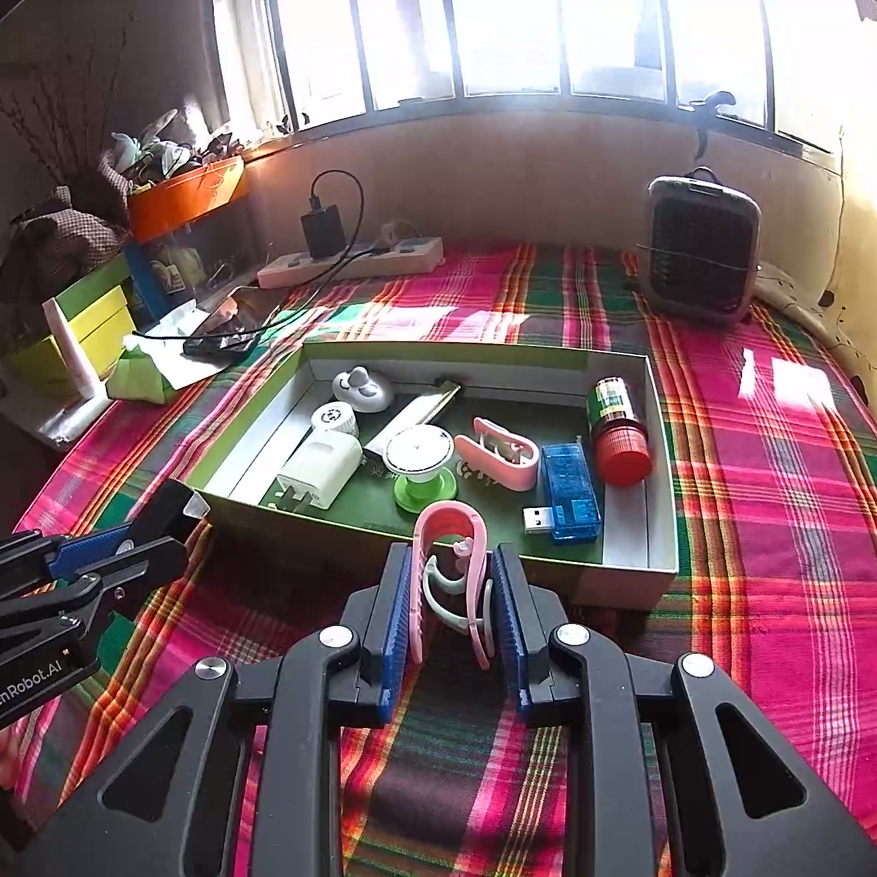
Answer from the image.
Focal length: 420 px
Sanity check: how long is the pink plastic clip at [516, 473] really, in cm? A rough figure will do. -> 5 centimetres
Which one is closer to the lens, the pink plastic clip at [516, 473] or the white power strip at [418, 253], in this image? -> The pink plastic clip
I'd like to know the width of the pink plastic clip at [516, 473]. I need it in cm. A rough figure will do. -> 3 centimetres
